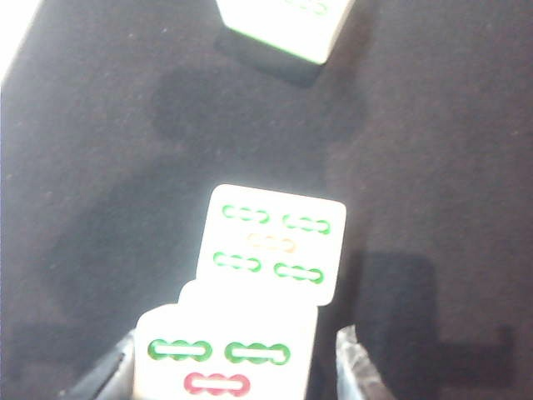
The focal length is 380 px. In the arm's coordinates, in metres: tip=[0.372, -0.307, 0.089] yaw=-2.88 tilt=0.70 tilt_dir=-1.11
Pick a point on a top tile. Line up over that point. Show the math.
Top tile: at (226, 353)
Spot straight below the gripper: (237, 351)
Error right in the image ≈ -0.003 m
Error up in the image ≈ -0.001 m
Image right, in the arm's axes = (cos(yaw), sin(yaw)) = (cos(-2.88), sin(-2.88)) = (-0.966, -0.259)
Image up, in the arm's axes = (-sin(yaw), cos(yaw)) = (0.259, -0.966)
Move = error right · image right + error up · image up = -0.003 · (-0.966, -0.259) + (-0.001) · (0.259, -0.966) = (0.003, 0.002) m
Target = tip + move = (0.372, -0.307) + (0.003, 0.002) = (0.375, -0.305) m
Length of the move = √(0.003² + 0.002²) = 0.004 m
Lined up to begin with (within 0.02 m)? 0.004 < 0.02, so yes
